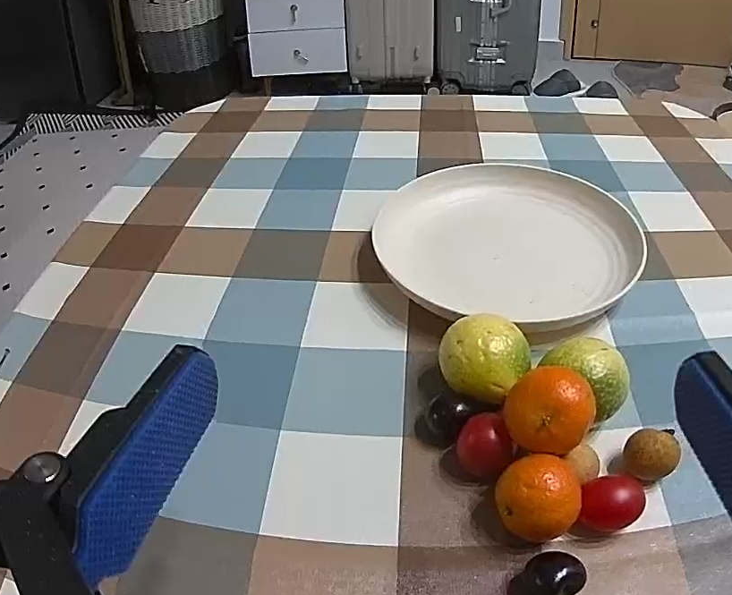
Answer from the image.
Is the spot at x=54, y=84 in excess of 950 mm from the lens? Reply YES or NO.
YES
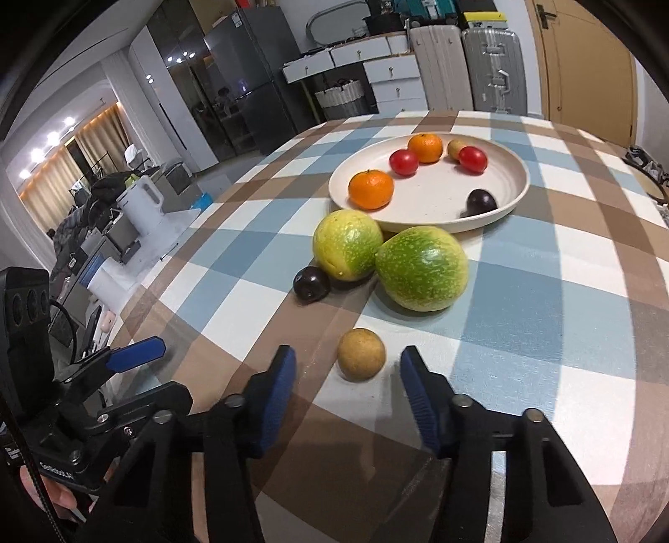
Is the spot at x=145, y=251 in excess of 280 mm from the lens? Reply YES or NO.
YES
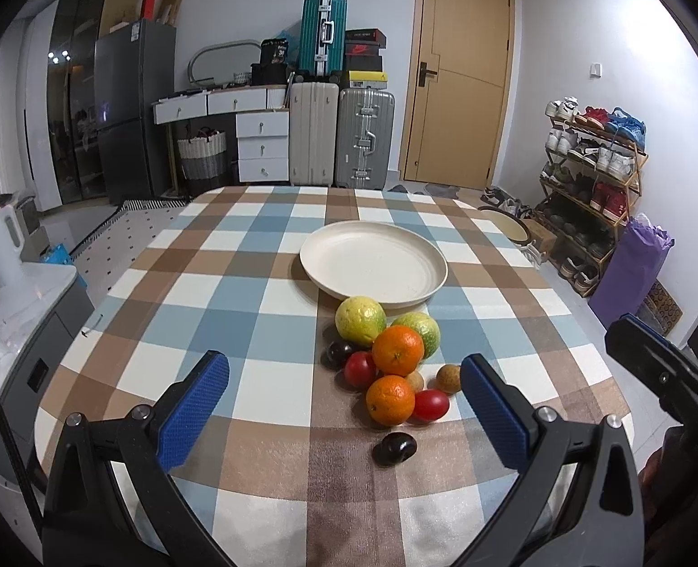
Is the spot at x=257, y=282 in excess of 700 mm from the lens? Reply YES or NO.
NO
